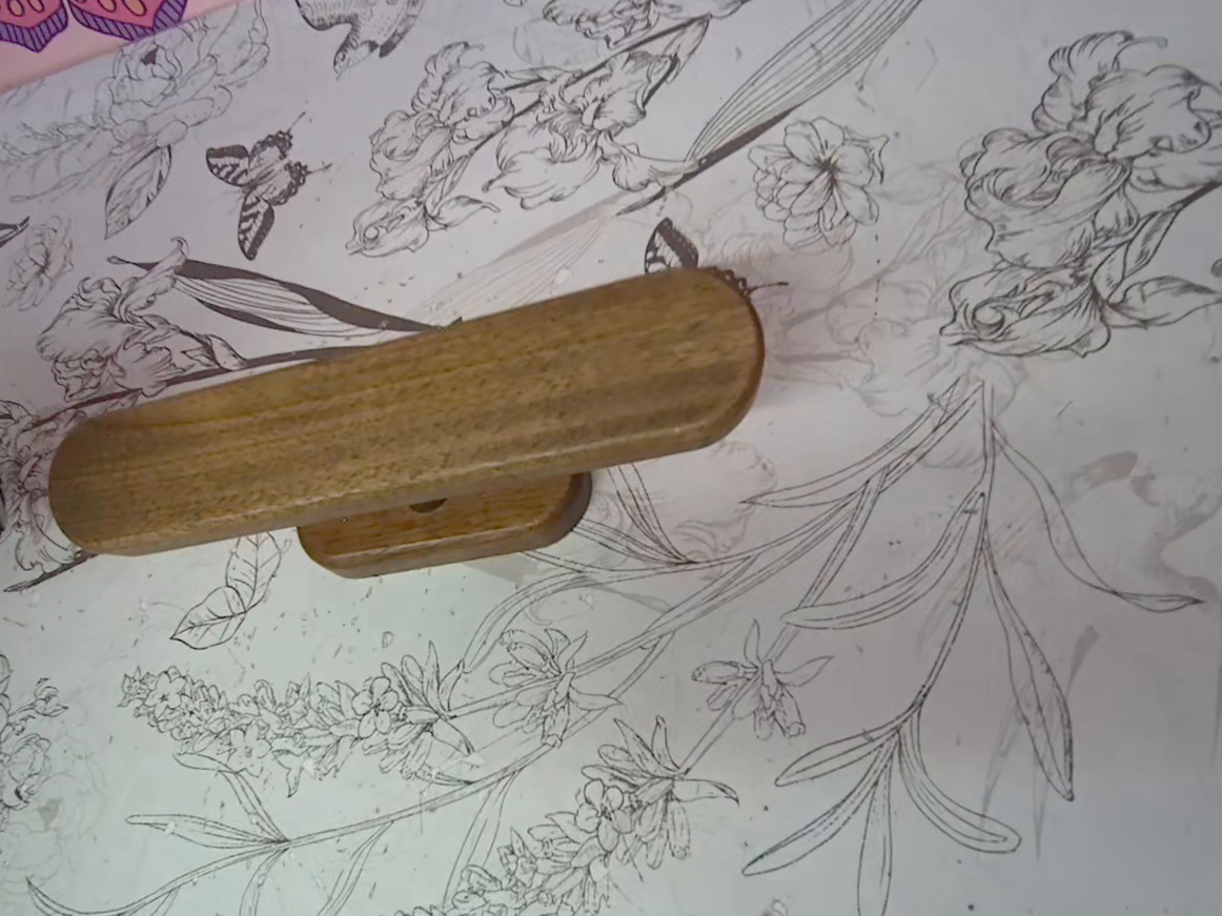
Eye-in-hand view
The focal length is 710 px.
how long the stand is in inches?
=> Looks like 9.6 inches.
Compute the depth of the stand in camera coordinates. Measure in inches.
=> It's about 9.0 inches away.
